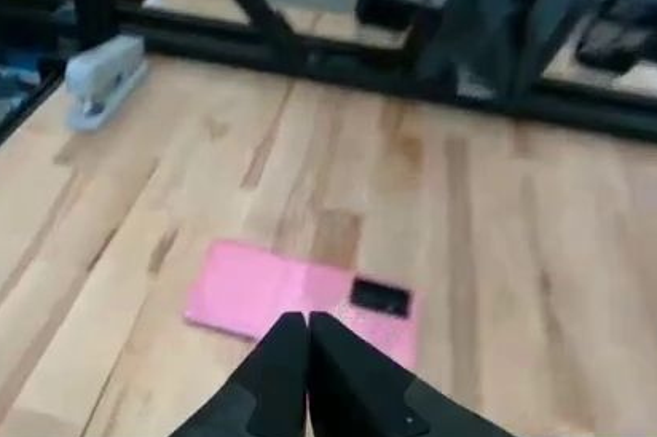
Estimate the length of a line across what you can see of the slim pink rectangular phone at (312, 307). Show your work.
True size ≈ 15.1 cm
Edges: (197, 277), (416, 335)
Size in pixels = sqrt((416 - 197)^2 + (335 - 277)^2) = 227 px
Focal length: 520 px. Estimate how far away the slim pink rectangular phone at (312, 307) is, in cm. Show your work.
Depth = focal length * true size / size in pixels = 520 * 15.1 / 227 = 34.6 cm
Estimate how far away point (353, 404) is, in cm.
7.2
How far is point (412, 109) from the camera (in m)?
0.525
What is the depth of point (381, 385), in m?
0.072
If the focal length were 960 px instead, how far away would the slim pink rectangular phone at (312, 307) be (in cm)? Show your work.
Depth = focal length * true size / size in pixels = 960 * 15.1 / 227 = 63.9 cm
